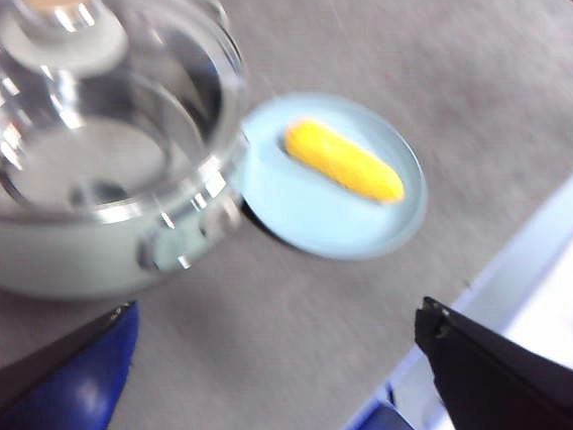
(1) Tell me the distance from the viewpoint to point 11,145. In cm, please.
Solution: 38.3 centimeters
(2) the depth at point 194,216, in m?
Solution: 0.297 meters
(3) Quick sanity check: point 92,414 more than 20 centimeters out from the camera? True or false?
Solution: false
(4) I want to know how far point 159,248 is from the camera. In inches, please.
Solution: 11.7 inches
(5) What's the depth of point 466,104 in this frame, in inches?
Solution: 23.2 inches
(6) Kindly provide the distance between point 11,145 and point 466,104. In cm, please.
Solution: 51.0 centimeters
